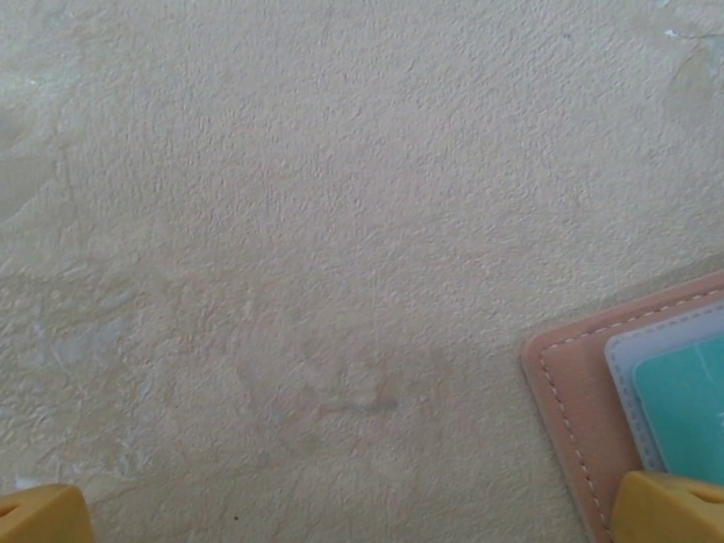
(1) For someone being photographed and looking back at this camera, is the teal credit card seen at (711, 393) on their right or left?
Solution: Left
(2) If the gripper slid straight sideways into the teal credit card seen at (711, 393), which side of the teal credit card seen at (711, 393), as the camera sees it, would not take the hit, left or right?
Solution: Right
